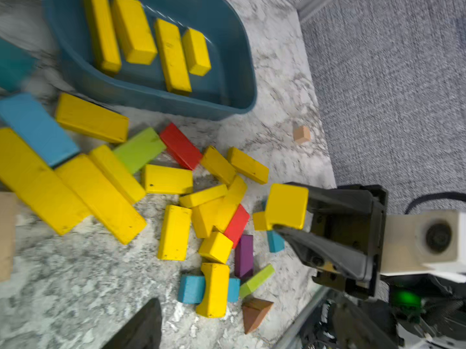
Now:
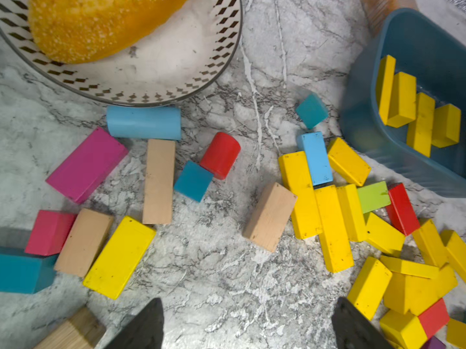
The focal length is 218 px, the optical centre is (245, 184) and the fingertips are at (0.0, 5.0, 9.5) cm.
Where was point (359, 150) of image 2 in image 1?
[104, 101]
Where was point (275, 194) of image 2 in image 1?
out of view
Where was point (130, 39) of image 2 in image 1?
out of view
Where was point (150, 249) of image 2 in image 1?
out of view
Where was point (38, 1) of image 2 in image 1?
out of view
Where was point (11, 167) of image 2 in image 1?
out of view
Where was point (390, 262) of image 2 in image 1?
[184, 201]
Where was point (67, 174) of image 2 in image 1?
out of view
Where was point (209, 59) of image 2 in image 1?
out of view
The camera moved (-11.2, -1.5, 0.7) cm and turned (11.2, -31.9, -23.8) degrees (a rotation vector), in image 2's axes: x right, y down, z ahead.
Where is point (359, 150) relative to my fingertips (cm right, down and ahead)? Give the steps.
Match in image 1: (104, 101)
Lens distortion: small
With the camera's turn undone = (104, 101) rotated by (-11.2, 31.9, 23.8) degrees = (270, 136)
Shift in x = 270 - 359 = -89 px
Pixels from centre = 270 - 245 = 25 px
Depth = (focal length * move right - pixels from centre * move ahead) / shift = (218 * (-11.2) - 25 * 0.7) / (-89) = (-2441.6 - 17.5) / (-89) = -2459.1 / (-89) = 27.6 cm
Right of the camera ~ 14.5 cm
Down from the camera ~ -4.1 cm
From the fingertips = (right, down, depth) - fingertips = (14.5, -4.1, 27.6) - (0.0, 5.0, 9.5) = (14.5, -9.1, 18.1) cm
Between the fingers? no
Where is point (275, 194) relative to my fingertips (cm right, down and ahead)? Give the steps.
Match in image 1: out of view, so can't triangulate
Depth ~ 21.5 cm
Right of the camera = (x - centre x) * depth / focal length = (275 - 245) * 21.5 / 218 = 3.0 cm
Down from the camera = (y - centre y) * depth / focal length = (194 - 184) * 21.5 / 218 = 1.0 cm
From the fingertips = (right, down, depth) - fingertips = (3.0, 1.0, 21.5) - (0.0, 5.0, 9.5) = (3.0, -4.0, 12.0) cm
Between the fingers? no
